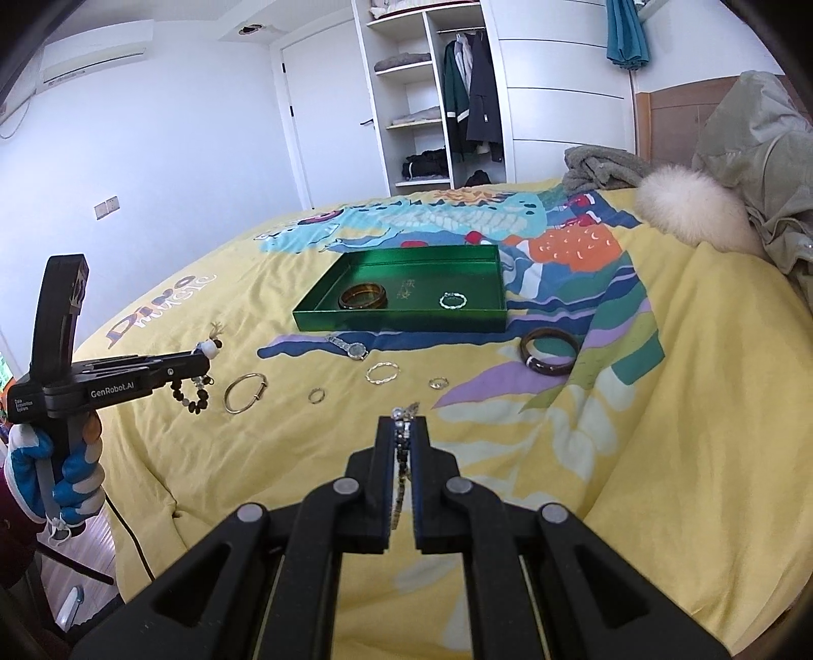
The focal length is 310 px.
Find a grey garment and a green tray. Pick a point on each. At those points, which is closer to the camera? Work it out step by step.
Grey garment: pixel (605, 168), depth: about 61.7 cm
Green tray: pixel (416, 275), depth: about 53.7 cm
Depths: 53.7 < 61.7
Closer to the camera: green tray
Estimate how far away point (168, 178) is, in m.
1.40
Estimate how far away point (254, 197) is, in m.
2.13
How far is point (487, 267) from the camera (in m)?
0.53
